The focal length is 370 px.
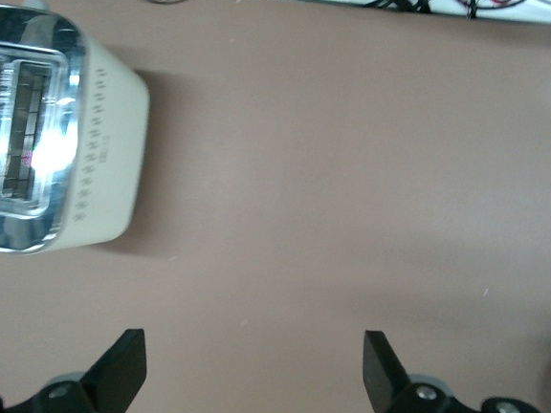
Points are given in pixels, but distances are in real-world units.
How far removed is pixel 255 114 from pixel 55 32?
0.255 meters

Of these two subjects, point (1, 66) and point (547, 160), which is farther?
point (547, 160)

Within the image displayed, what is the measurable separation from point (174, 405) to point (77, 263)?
25.7 centimetres

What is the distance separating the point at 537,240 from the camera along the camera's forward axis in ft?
1.660

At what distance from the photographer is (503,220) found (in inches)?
20.05

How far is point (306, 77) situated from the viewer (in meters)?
0.529

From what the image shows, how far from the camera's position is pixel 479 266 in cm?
51.1

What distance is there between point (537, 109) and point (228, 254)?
0.476 metres

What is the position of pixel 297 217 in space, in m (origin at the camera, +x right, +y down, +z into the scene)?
(0.032, 0.016, 0.529)

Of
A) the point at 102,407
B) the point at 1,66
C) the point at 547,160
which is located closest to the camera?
the point at 102,407

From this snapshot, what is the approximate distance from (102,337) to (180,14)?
491 mm

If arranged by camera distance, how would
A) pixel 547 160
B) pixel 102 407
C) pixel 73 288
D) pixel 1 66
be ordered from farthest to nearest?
1. pixel 73 288
2. pixel 547 160
3. pixel 1 66
4. pixel 102 407

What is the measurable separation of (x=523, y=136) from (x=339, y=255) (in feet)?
0.997

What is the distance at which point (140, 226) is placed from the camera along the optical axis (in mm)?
545

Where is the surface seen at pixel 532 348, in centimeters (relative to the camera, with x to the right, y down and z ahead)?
(35.7, 19.8, 50.6)

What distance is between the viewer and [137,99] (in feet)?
1.595

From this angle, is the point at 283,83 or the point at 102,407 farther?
the point at 283,83

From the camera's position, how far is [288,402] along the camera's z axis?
52.9 cm

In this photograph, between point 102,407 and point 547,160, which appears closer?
point 102,407

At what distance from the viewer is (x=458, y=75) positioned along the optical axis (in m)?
0.515

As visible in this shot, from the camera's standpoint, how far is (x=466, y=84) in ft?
1.685

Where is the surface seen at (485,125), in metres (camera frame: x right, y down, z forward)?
(0.292, -0.112, 0.512)

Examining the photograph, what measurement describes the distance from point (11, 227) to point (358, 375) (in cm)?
46.9
